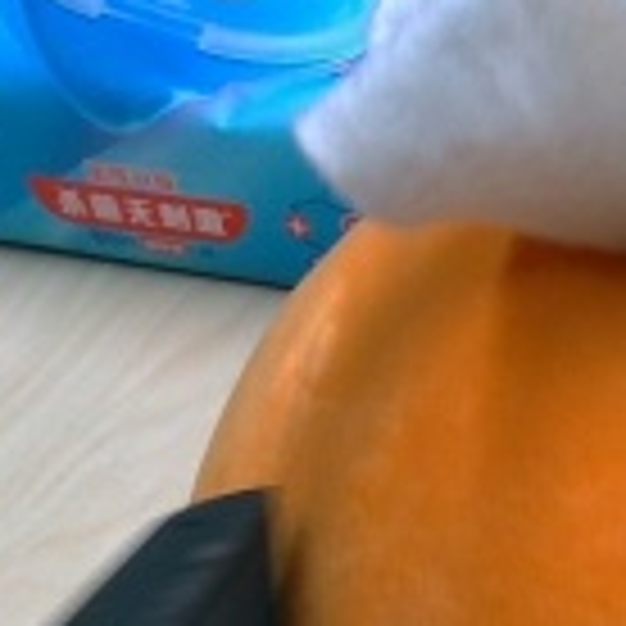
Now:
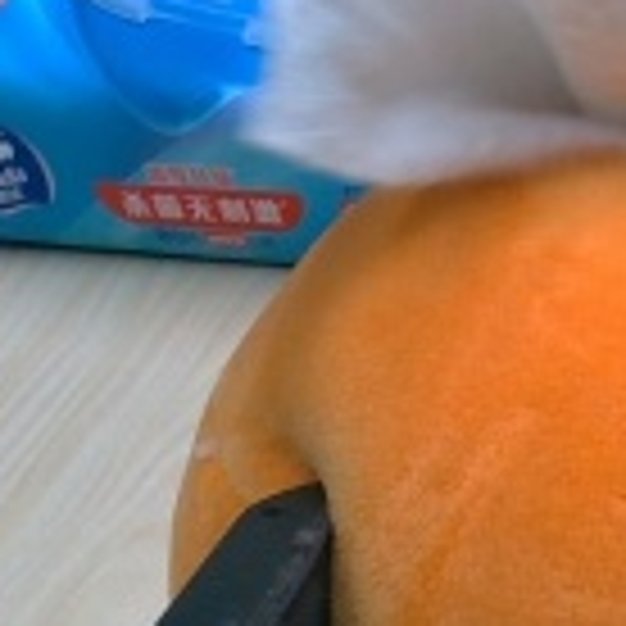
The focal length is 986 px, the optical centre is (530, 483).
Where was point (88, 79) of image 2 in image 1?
[32, 69]
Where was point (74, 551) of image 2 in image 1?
out of view
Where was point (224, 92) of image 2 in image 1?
[174, 96]
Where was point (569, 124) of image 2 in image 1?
moved
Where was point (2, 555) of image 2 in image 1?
out of view
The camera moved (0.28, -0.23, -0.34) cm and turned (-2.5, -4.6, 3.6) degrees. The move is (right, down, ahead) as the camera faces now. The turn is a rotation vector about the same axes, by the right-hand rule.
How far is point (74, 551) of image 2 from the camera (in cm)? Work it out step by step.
In image 1: out of view, so can't triangulate
Depth by eye ≈ 22.2 cm
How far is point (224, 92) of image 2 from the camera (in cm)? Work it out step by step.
In image 1: (174, 96)
Lens distortion: small
Corrected for the turn = (174, 96) rotated by (2.5, 4.6, -3.6) degrees = (231, 77)
Disparity in y = 77 − 92 = -15 px
Pixels from centre = 77 − 483 = -406 px
Depth = (focal length × move down − pixels from centre × move ahead) / disparity = (986 × (-0.23) − (-406) × (-0.34)) / (-15) = (-226.78 − 138.04) / (-15) = -364.82 / (-15) = 24.3 cm
